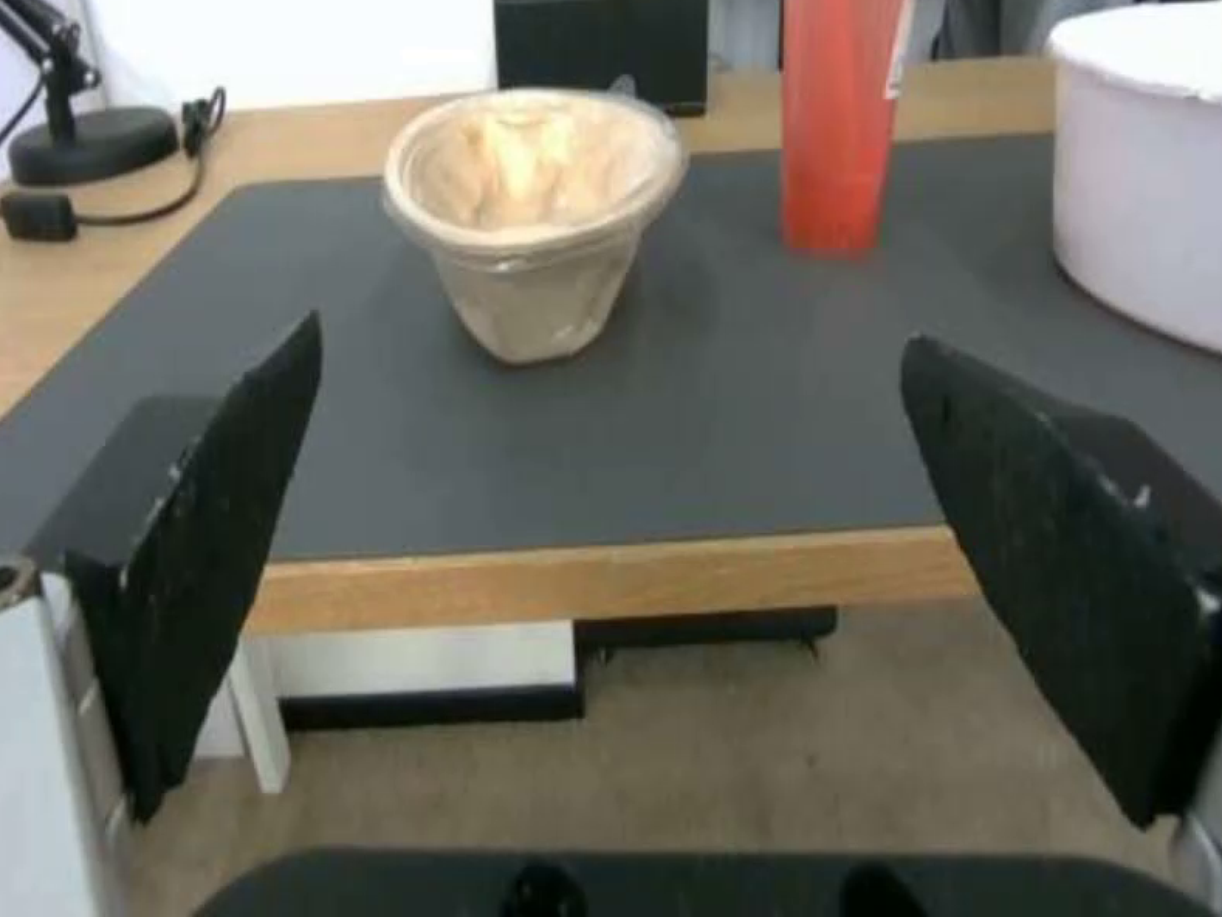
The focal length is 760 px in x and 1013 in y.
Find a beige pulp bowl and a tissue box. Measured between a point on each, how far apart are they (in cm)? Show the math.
Beige pulp bowl: at (528, 191), depth ≈ 45.4 cm
Tissue box: at (564, 36), depth ≈ 67.8 cm
Gap across the image ≈ 14.7 cm
Depth gap = 67.8 − 45.4 = 22.4 cm
Straight-line distance = √(gap across the image² + depth gap²) = √(14.7² + 22.4²) = 26.8 cm
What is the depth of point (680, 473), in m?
0.305
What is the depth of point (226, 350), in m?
0.403
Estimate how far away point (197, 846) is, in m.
1.126
